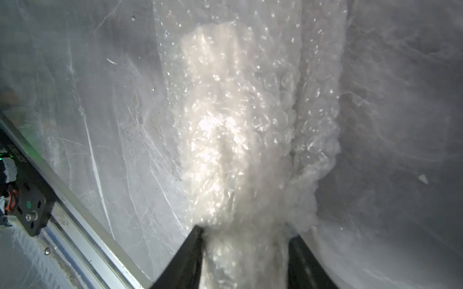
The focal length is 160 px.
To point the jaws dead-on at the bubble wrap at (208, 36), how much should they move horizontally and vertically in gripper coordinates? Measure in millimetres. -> Shift 15 mm left and 95 mm up.
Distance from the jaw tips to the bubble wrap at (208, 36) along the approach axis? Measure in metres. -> About 0.027 m.
